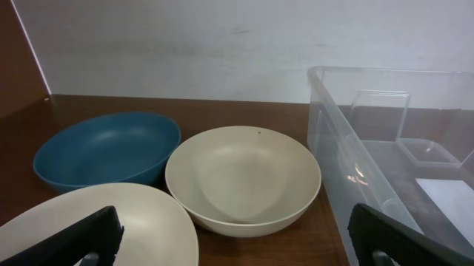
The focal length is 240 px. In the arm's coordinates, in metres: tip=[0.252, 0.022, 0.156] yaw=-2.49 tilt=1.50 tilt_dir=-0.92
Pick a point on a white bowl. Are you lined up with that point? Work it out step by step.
White bowl: pixel (242, 173)
Spot straight below the gripper: below the image
Gap right in the image ≈ 0.010 m
Gap up in the image ≈ 0.226 m
Image right, in the arm's axes = (cos(yaw), sin(yaw)) = (cos(-2.49), sin(-2.49)) = (-0.795, -0.606)
Image up, in the arm's axes = (-sin(yaw), cos(yaw)) = (0.606, -0.795)
Move = gap right × image right + gap up × image up = 0.010 × (-0.795, -0.606) + 0.226 × (0.606, -0.795) = (0.129, -0.186) m
Goal = tip + move = (0.252, 0.022) + (0.129, -0.186) = (0.381, -0.164) m
Length of the move = √(0.129² + (-0.186)²) = 0.226 m
Lined up (within 0.02 m)? 0.226 ≥ 0.02, so no
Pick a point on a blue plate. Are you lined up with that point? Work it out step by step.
Blue plate: pixel (114, 148)
Spot straight below the gripper: below the image
Gap right in the image ≈ -0.216 m
Gap up in the image ≈ 0.289 m
Image right, in the arm's axes = (cos(yaw), sin(yaw)) = (cos(-2.49), sin(-2.49)) = (-0.795, -0.606)
Image up, in the arm's axes = (-sin(yaw), cos(yaw)) = (0.606, -0.795)
Move = gap right × image right + gap up × image up = -0.216 × (-0.795, -0.606) + 0.289 × (0.606, -0.795) = (0.347, -0.099) m
Goal = tip + move = (0.252, 0.022) + (0.347, -0.099) = (0.599, -0.077) m
Length of the move = √(0.347² + (-0.099)²) = 0.361 m
Lined up (within 0.02 m)? 0.361 ≥ 0.02, so no
